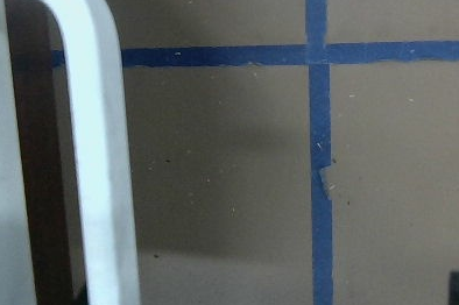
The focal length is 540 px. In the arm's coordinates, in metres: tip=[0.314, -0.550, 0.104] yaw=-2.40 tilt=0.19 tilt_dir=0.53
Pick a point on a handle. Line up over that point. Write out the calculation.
Handle: pixel (78, 6)
Going straight down, the gripper lands at: (306, 194)
Gap right in the image ≈ -0.042 m
Gap up in the image ≈ 0.080 m
Image right, in the arm's axes = (cos(yaw), sin(yaw)) = (cos(-2.40), sin(-2.40)) = (-0.737, -0.675)
Image up, in the arm's axes = (-sin(yaw), cos(yaw)) = (0.675, -0.737)
Move = gap right · image right + gap up · image up = -0.042 · (-0.737, -0.675) + 0.080 · (0.675, -0.737) = (0.085, -0.031) m
New position = tip + move = (0.314, -0.550) + (0.085, -0.031) = (0.399, -0.581) m
Distance to move = √(0.085² + (-0.031)²) = 0.090 m
Lined up already (within 0.02 m)? 0.090 ≥ 0.02, so no
